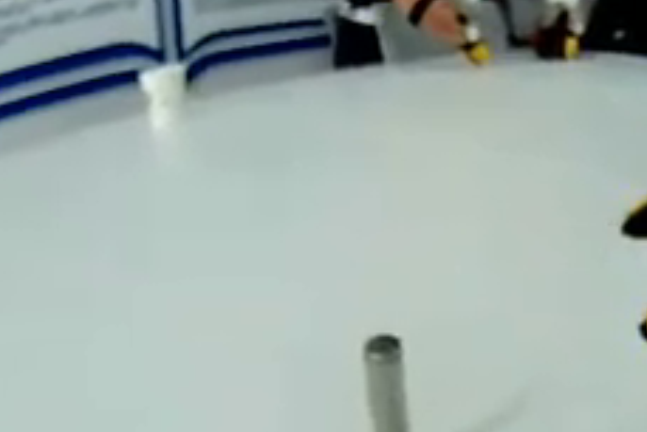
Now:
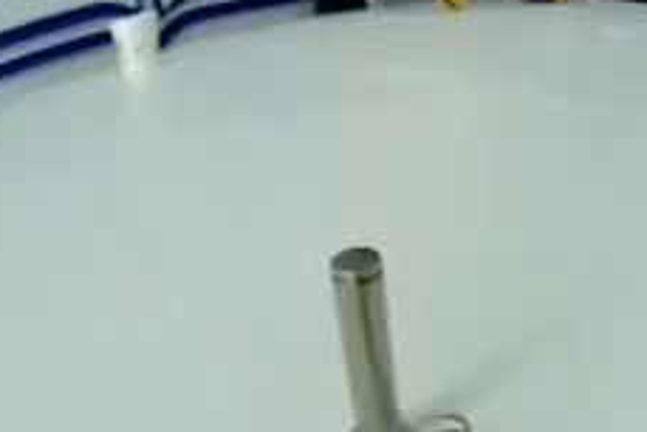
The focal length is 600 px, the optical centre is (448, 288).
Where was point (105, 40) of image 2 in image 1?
[131, 81]
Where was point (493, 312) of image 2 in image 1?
[490, 375]
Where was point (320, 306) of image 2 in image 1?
[346, 366]
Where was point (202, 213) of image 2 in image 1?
[238, 275]
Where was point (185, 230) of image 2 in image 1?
[224, 291]
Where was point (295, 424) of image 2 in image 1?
out of view
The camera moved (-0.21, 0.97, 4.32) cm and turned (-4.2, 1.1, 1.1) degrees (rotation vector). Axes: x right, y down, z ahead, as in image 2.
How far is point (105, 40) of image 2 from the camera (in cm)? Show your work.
In image 1: (131, 81)
Lens distortion: too large to triangulate
Depth by eye ≈ 172.2 cm
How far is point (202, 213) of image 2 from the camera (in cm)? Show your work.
In image 1: (238, 275)
Lens distortion: too large to triangulate
Depth by eye ≈ 29.5 cm
